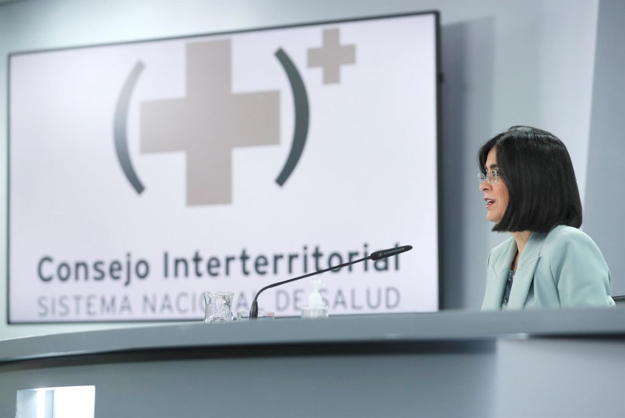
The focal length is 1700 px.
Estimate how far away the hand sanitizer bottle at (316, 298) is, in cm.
419.7
